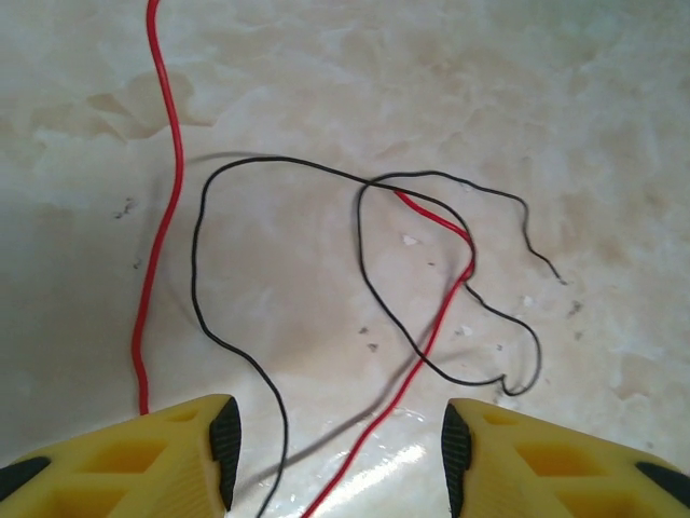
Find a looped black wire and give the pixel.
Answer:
(194, 281)

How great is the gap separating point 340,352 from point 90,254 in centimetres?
10.5

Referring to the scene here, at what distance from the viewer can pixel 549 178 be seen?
259mm

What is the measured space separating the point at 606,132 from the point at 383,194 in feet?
0.633

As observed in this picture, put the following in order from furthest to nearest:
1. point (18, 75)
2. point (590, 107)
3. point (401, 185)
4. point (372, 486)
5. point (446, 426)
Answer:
point (590, 107)
point (401, 185)
point (372, 486)
point (18, 75)
point (446, 426)

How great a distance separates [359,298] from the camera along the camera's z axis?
0.193 metres

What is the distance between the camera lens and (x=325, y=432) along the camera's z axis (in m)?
0.177

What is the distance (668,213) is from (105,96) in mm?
363

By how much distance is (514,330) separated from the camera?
0.228 m

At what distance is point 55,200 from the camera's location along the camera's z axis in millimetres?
150

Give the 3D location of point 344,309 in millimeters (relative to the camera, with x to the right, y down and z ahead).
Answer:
(3, 21, 189)

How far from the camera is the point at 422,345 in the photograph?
0.666 feet

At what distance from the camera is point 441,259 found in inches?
8.49

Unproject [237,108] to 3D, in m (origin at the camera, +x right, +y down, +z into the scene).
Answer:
(-0.043, -0.067, 0.184)

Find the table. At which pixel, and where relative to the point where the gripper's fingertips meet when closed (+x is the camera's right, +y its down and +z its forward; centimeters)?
[325, 87], offset (-0.7, -11.8, 11.0)

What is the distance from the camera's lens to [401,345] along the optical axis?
0.198m

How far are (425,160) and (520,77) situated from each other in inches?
4.00

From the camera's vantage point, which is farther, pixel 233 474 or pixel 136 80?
pixel 136 80

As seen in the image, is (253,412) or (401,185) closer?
(253,412)
